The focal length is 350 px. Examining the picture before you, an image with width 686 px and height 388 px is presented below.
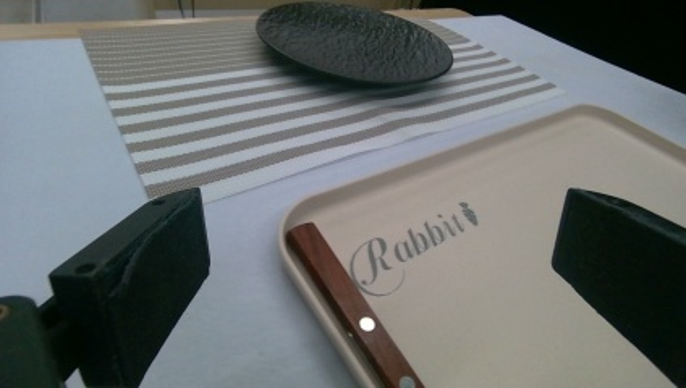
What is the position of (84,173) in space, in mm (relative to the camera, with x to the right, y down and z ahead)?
(-151, -12, 204)

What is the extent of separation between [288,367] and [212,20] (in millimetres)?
402

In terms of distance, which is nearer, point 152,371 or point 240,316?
point 152,371

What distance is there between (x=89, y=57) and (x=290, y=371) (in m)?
0.317

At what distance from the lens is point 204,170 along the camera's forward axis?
0.221 m

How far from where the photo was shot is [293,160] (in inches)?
9.53

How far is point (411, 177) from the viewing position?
0.241 metres

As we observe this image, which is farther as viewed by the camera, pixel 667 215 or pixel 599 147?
pixel 599 147

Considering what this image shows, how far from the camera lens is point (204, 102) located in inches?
10.90

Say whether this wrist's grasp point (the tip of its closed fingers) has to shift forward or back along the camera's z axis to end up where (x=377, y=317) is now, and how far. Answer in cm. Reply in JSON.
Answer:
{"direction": "forward", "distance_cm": 5.4}

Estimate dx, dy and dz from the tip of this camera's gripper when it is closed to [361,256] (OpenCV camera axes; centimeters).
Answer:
(0.0, 3.1, 7.7)

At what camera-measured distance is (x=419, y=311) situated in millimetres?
171

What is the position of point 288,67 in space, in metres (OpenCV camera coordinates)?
(-0.054, -0.125, 0.345)

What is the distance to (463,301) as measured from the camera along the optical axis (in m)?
0.179

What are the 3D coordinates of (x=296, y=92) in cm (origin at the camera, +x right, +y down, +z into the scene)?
(-4.1, -9.0, 31.1)

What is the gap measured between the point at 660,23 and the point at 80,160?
37.22 inches

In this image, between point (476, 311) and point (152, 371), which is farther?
point (476, 311)

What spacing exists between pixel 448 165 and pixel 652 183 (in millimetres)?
182

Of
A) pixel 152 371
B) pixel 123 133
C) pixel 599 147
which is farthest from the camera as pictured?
pixel 599 147

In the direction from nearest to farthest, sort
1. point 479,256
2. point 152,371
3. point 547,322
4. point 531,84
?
point 152,371 < point 547,322 < point 479,256 < point 531,84

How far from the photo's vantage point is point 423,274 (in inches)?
7.37

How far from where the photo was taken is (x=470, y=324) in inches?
6.72

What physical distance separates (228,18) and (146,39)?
11.2cm

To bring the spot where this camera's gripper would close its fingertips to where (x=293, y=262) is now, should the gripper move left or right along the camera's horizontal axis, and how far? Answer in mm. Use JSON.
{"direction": "left", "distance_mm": 34}

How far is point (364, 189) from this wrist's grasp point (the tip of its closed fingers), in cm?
10.9

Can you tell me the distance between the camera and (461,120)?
0.326m

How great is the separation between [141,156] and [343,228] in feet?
0.451
